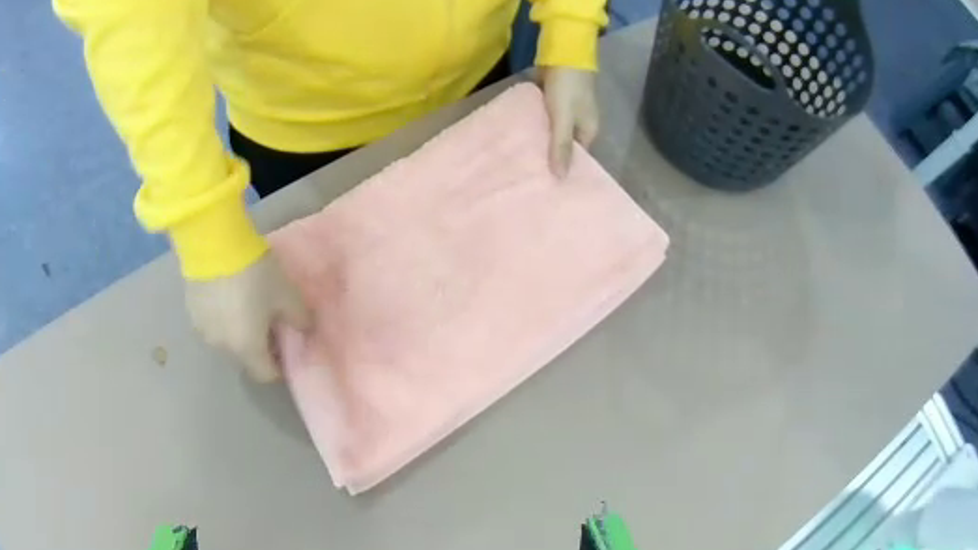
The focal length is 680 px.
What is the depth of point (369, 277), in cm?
65.0
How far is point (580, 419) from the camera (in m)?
0.637
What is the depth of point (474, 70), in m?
0.735
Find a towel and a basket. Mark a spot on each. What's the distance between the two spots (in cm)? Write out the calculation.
Towel: at (451, 274), depth ≈ 65.2 cm
Basket: at (788, 49), depth ≈ 65.6 cm
Offset across the image ≈ 50.0 cm
Depth offset = 65.6 - 65.2 = 0.4 cm
Total distance = sqrt(offset across the image^2 + depth offset^2) = sqrt(50.0^2 + 0.4^2) = 50.0 cm
